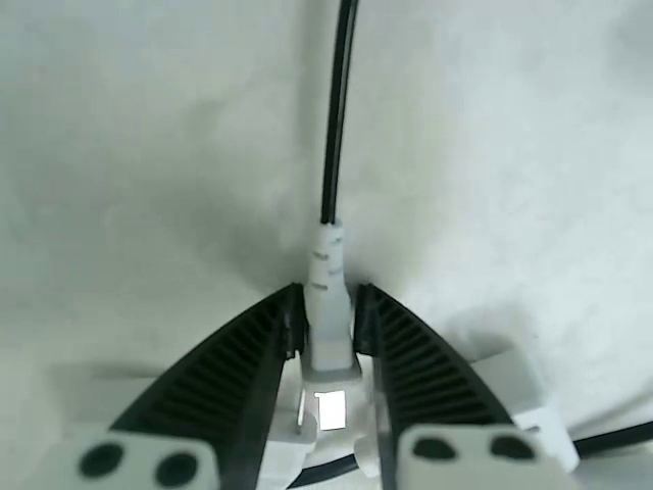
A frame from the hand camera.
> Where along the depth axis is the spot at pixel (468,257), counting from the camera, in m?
0.120 m from the camera.
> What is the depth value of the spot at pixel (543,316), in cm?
About 12.7 cm from the camera.
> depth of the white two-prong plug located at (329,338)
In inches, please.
Looks like 4.7 in.
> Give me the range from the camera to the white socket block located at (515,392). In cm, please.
Its depth is about 12.0 cm.
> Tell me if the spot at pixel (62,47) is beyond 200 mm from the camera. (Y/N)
N.
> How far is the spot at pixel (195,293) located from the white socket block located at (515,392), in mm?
It's about 88 mm.
